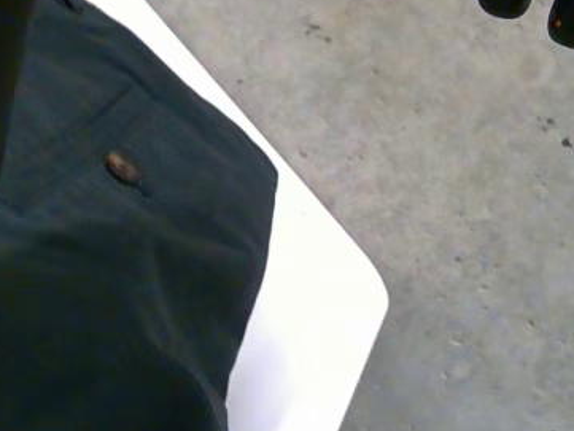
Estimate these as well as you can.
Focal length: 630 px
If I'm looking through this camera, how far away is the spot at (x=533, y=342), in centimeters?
Approximately 58.5 cm
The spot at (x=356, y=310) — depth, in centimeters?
Approximately 51.4 cm
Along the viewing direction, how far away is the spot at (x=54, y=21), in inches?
Approximately 10.8 in
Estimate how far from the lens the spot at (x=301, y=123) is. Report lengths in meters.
Approximately 0.607 m
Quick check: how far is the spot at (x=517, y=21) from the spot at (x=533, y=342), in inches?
Approximately 11.6 in
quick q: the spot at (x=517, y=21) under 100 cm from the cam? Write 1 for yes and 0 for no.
1
